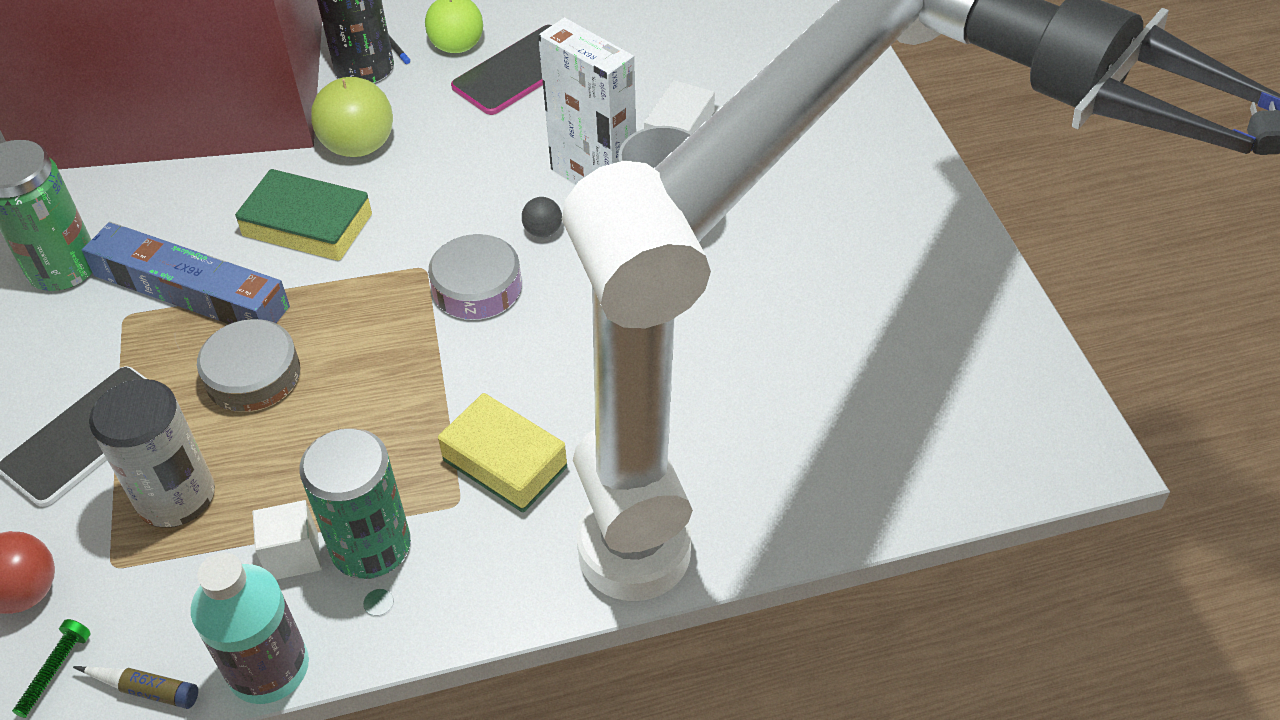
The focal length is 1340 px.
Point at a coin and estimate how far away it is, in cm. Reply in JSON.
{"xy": [378, 602], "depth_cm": 105.8}
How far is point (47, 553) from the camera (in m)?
1.051
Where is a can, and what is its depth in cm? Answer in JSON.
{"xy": [152, 452], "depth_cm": 102.9}
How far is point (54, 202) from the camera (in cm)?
121.0
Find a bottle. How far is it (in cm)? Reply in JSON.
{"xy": [248, 629], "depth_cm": 93.2}
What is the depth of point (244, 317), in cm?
122.6
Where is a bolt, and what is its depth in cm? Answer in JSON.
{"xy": [52, 664], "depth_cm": 101.5}
